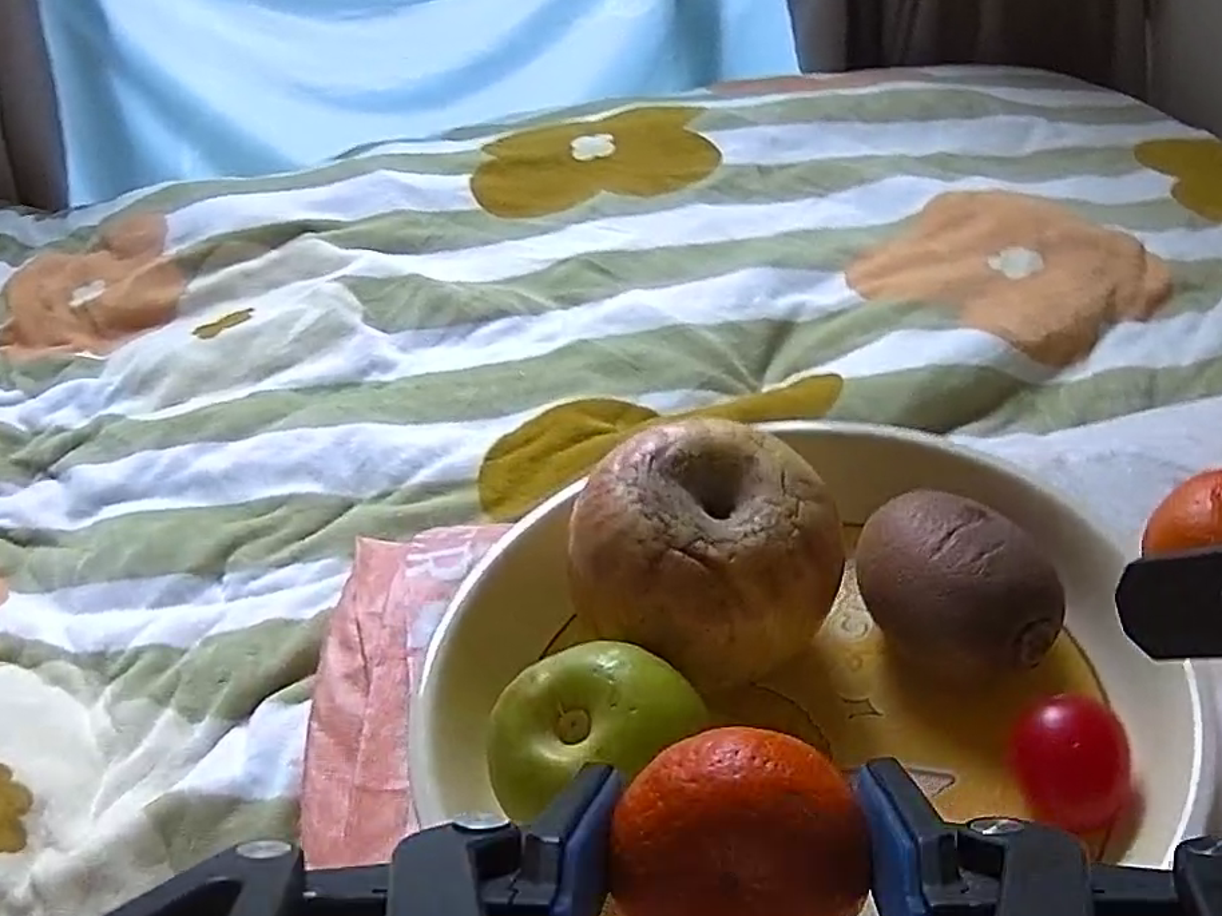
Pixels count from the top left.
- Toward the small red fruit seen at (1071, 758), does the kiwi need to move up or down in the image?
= down
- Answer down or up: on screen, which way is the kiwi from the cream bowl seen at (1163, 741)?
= up
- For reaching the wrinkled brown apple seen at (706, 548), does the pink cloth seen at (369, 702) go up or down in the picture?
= up
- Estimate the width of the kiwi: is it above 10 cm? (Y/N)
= N
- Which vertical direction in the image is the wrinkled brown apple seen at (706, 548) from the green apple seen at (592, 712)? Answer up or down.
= up
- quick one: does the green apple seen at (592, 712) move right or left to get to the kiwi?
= right
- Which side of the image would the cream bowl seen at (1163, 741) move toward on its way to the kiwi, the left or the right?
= left
